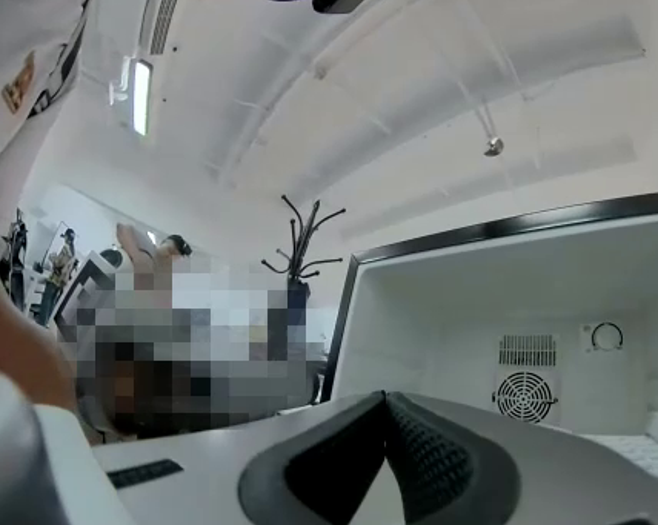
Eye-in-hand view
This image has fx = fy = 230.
Prompt: Find the depth of the point at (266,72).
Response: Roughly 7.4 feet

Prompt: Find the depth of the point at (337,109).
Response: Roughly 8.1 feet

Prompt: Find the depth of the point at (412,112).
Response: Roughly 7.3 feet

